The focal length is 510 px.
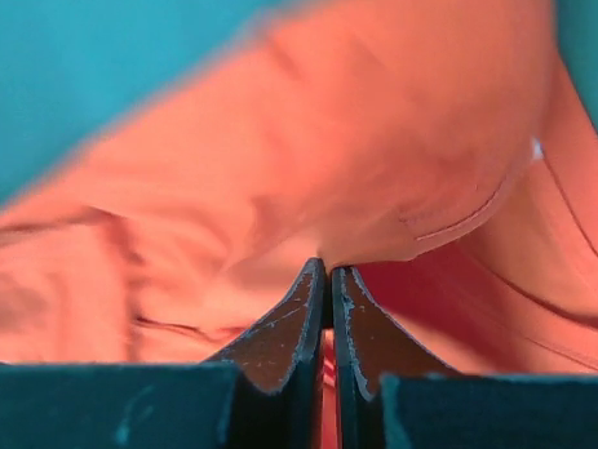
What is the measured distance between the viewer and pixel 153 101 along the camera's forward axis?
262 mm

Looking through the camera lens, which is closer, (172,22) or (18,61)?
(172,22)

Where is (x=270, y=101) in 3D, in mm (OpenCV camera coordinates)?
(-11, -49, 200)

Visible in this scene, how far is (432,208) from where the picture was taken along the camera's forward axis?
6.88 inches

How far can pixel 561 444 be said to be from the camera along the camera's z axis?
0.099 feet

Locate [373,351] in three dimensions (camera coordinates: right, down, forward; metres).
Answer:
(0.012, 0.020, 0.081)

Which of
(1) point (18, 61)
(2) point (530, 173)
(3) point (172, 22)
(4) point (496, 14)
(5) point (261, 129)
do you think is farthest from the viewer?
(1) point (18, 61)

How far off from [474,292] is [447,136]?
6.7cm

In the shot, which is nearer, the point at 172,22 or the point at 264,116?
the point at 264,116

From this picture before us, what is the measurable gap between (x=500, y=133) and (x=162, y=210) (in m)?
0.177

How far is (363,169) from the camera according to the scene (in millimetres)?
186

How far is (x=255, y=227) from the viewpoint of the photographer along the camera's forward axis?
0.783 ft

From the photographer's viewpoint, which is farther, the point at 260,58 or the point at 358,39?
the point at 260,58

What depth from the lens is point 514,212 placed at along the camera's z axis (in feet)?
0.567

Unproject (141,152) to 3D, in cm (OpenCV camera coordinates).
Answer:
(-7.9, -3.6, 26.1)

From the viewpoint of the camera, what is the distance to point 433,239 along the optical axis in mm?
179

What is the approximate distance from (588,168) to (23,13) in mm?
303

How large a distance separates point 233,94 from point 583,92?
0.133 meters

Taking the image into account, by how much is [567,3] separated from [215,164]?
15.5 cm

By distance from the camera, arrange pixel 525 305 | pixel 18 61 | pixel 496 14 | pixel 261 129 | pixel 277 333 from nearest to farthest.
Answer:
pixel 277 333 < pixel 496 14 < pixel 525 305 < pixel 261 129 < pixel 18 61

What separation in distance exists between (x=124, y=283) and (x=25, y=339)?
114 millimetres

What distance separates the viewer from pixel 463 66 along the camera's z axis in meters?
0.151

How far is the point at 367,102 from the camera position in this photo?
6.83 inches
